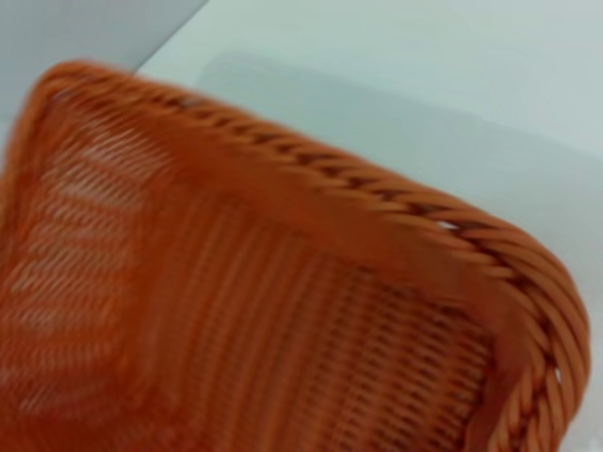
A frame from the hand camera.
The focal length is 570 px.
### Find the distance between the orange basket seen at 236,311 and the camera. I need it in cm. Leave out the unit.
33.4

### For this photo, is the spot at pixel 129,41 or the spot at pixel 138,411 closer to the camera?
spot at pixel 138,411

### Give me the range from the camera to the spot at pixel 394,415. I need it in cm. Leave out the unit.
26.1

### does the spot at pixel 16,424 exceed 20 centimeters in distance from the camera
Answer yes or no.
Yes

